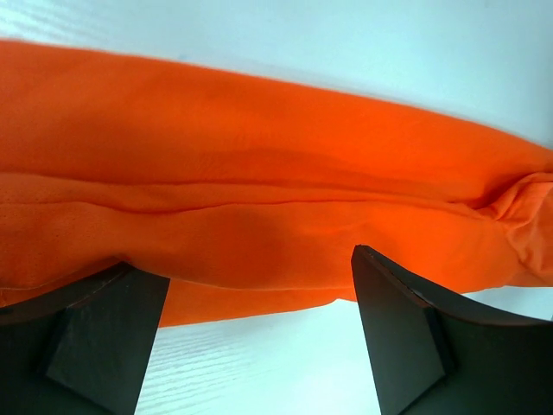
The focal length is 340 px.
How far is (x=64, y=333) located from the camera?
7.4 cm

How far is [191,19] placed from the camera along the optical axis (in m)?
0.151

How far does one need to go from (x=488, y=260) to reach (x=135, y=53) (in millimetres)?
320

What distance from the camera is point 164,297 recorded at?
5.59 inches

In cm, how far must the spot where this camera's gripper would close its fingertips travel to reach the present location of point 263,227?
3.2

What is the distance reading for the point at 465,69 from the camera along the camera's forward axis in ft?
0.875

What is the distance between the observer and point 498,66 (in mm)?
291

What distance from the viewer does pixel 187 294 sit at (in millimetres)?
182

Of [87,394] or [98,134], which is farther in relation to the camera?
[98,134]

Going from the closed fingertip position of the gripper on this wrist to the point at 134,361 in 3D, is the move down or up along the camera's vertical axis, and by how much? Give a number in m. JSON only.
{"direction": "down", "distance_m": 0.033}

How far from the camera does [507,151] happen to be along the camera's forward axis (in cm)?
31.5

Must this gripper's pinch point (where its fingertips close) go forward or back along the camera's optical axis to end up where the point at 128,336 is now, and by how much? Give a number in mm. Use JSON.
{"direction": "back", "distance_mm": 42}

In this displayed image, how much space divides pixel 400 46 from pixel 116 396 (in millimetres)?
245

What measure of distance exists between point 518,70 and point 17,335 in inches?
15.78

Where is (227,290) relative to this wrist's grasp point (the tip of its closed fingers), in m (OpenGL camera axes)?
(-0.020, -0.028, -0.044)

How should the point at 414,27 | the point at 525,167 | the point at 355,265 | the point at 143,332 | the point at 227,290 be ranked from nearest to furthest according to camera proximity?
the point at 143,332, the point at 355,265, the point at 227,290, the point at 414,27, the point at 525,167

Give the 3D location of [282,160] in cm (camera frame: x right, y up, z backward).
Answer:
(0.6, 3.0, -19.2)

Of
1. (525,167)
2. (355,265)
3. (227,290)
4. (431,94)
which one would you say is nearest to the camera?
(355,265)

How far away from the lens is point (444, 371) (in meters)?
0.069

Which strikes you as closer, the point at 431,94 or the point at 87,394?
the point at 87,394

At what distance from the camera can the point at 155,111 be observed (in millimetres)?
149

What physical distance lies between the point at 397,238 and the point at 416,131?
0.255ft

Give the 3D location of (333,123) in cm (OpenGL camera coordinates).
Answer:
(3.6, 5.3, -20.1)

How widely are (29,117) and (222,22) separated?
0.093 meters

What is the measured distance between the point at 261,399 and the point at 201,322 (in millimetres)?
97

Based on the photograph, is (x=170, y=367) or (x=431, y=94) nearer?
(x=170, y=367)

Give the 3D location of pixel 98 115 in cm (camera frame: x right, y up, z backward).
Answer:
(-7.1, 4.0, -13.7)
